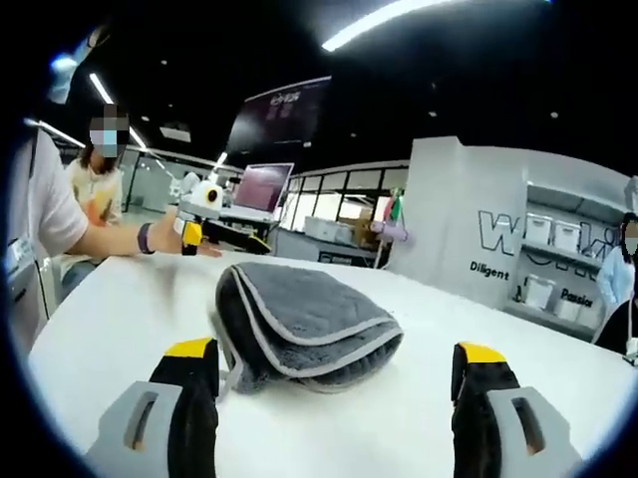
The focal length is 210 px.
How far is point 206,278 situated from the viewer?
36.1cm

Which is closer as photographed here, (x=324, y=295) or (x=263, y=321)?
(x=263, y=321)

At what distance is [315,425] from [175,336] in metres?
0.17

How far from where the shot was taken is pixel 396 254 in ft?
9.04

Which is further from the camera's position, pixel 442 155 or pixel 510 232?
pixel 442 155

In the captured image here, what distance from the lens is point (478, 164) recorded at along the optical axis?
2129 millimetres

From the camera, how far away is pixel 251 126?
33.46 inches

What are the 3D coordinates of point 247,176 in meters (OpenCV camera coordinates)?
(-0.421, -0.361, 0.946)

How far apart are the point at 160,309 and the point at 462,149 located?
3.23 m

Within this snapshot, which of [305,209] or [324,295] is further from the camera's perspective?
[305,209]

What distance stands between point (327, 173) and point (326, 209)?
103.0 centimetres

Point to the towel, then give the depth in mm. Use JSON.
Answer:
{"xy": [309, 314], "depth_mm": 189}

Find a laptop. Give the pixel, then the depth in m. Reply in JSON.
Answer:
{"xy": [261, 187], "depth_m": 0.864}

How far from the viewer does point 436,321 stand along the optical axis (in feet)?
1.44

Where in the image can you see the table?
(120, 309)

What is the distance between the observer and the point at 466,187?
7.410 feet

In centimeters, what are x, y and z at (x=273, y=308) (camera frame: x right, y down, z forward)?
(-5.2, 5.3, 17.8)

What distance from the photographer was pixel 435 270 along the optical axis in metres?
2.40

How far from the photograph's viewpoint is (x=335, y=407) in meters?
0.14

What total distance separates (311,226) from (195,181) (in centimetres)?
227.7
